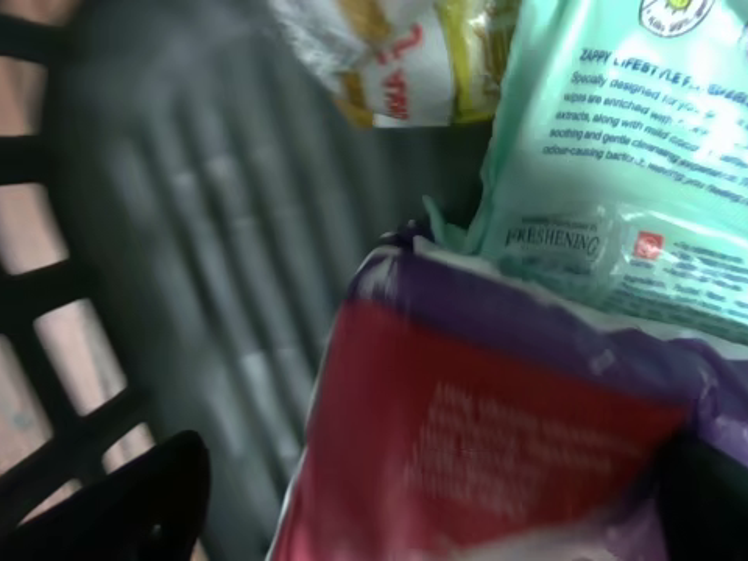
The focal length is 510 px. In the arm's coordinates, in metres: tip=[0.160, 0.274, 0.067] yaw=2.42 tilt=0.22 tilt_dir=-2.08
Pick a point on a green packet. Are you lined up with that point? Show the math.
Green packet: at (700, 201)
Going straight down, the gripper lands at: (418, 460)
Gap right in the picture ≈ 0.051 m
Gap up in the picture ≈ 0.048 m
Picture right, in the arm's axes = (cos(yaw), sin(yaw)) = (cos(2.42), sin(2.42)) = (-0.751, 0.661)
Picture up, in the arm's axes = (-sin(yaw), cos(yaw)) = (-0.661, -0.751)
Move = gap right · picture right + gap up · picture up = 0.051 · (-0.751, 0.661) + 0.048 · (-0.661, -0.751) = (-0.070, -0.002) m
Target = tip + move = (0.160, 0.274) + (-0.070, -0.002) = (0.090, 0.272) m
Length of the move = √((-0.070)² + (-0.002)²) = 0.070 m
Lined up (within 0.02 m)? 0.070 ≥ 0.02, so no
